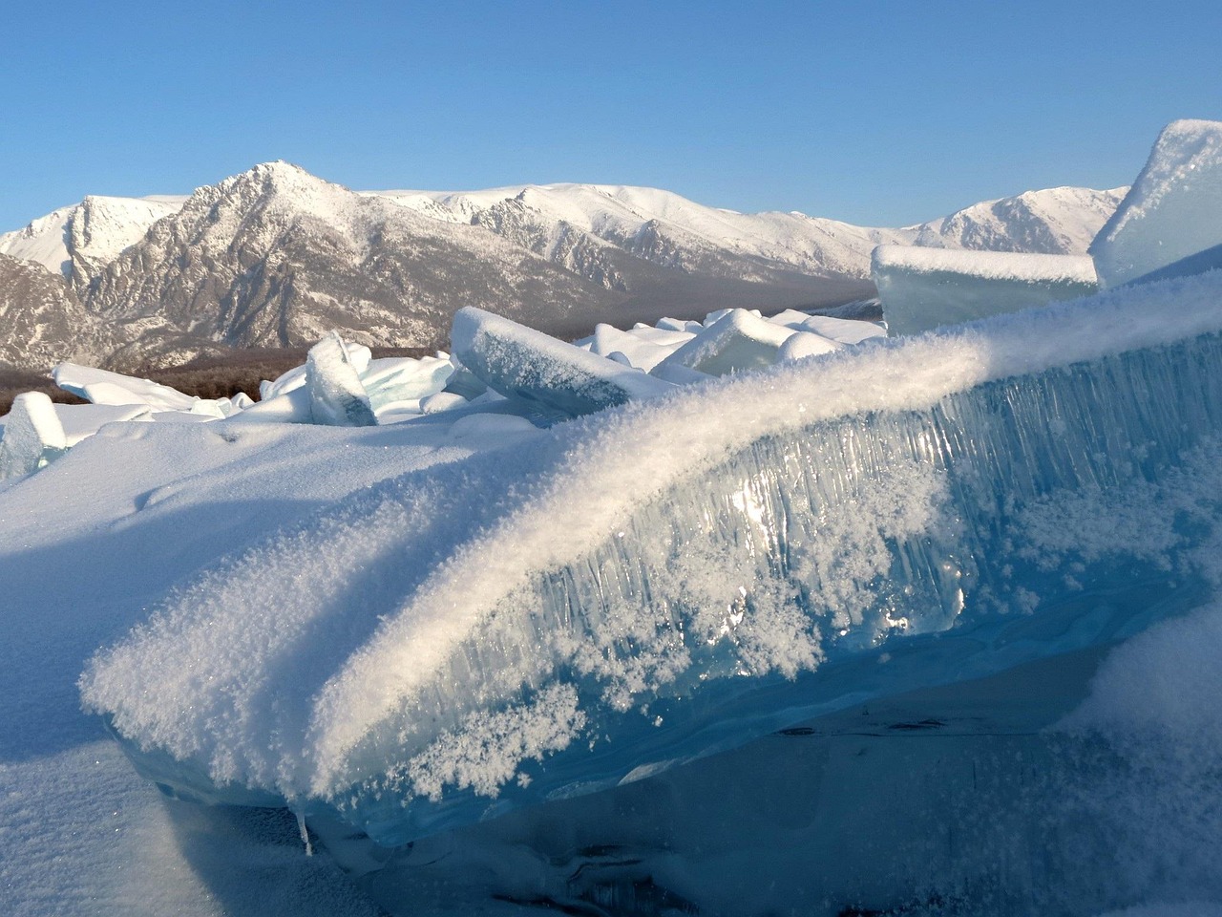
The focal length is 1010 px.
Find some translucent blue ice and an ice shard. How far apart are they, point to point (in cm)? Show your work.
Translucent blue ice: at (544, 367), depth ≈ 362.0 cm
Ice shard: at (970, 284), depth ≈ 371.7 cm
Offset across the image ≈ 159.8 cm
Depth offset = 371.7 - 362.0 = 9.7 cm
Total distance = √(offset across the image² + depth offset²) = √(159.8² + 9.7²) = 160.1 cm
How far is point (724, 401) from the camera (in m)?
1.976
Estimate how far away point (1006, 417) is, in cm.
206.2
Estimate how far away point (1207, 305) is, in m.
2.035
